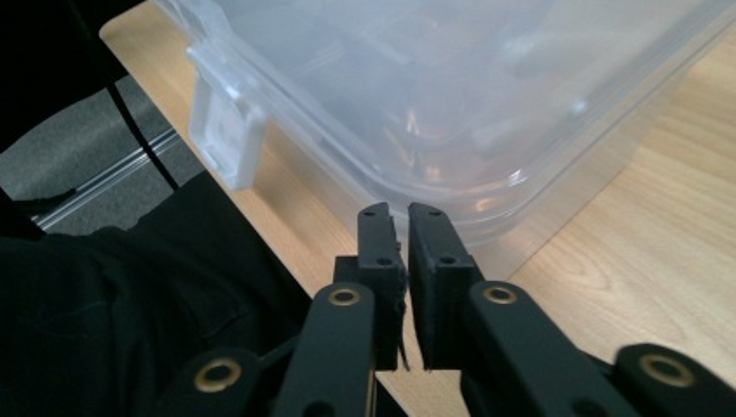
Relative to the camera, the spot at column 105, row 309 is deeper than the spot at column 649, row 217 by 47 millimeters.
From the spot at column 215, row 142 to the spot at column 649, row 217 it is 255 millimeters.
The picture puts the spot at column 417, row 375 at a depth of 187 millimeters.
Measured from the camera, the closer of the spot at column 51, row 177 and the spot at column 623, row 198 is the spot at column 623, row 198.
